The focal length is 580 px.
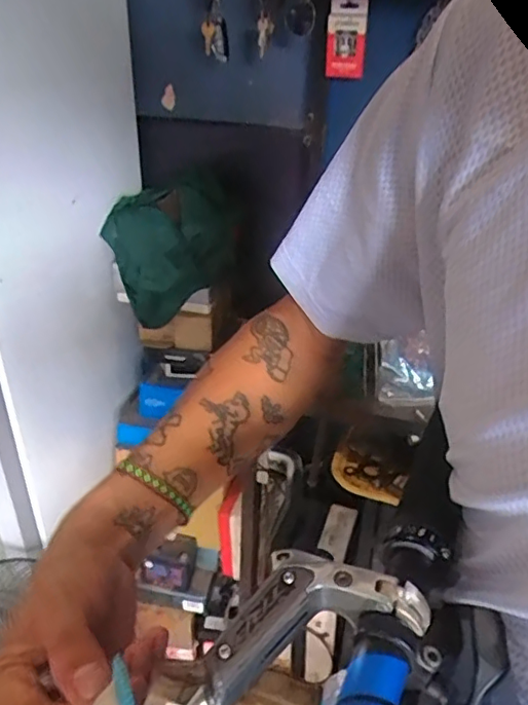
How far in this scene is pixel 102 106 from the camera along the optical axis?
1.109 meters

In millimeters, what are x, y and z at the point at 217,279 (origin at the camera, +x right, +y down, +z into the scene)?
(-91, -143, 1128)

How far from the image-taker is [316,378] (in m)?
0.476

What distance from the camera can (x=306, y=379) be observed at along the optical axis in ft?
1.536

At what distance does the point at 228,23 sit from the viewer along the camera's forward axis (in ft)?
3.340

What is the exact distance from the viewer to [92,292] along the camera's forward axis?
118.7 cm

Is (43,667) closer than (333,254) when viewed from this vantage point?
Yes

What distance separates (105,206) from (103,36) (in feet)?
1.003

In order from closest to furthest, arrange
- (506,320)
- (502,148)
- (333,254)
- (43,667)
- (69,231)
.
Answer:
(506,320), (502,148), (43,667), (333,254), (69,231)

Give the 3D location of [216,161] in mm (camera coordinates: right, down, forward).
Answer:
(-98, -388, 1182)

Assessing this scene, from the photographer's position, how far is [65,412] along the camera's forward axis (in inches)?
49.78

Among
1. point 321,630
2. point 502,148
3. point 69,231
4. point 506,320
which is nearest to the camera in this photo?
point 506,320

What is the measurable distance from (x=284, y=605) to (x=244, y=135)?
3.556 feet

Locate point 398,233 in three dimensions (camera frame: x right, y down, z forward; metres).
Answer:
(0.082, -0.072, 0.356)

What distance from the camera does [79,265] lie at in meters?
1.114

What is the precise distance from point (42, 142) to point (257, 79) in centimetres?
43.4

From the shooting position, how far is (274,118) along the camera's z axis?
1179 millimetres

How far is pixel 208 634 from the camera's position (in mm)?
1449

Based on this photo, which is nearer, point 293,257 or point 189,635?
point 293,257

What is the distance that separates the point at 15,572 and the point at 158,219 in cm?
71.5

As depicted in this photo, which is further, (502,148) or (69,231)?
(69,231)

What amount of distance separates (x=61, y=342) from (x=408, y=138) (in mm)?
975

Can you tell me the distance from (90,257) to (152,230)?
0.153 metres
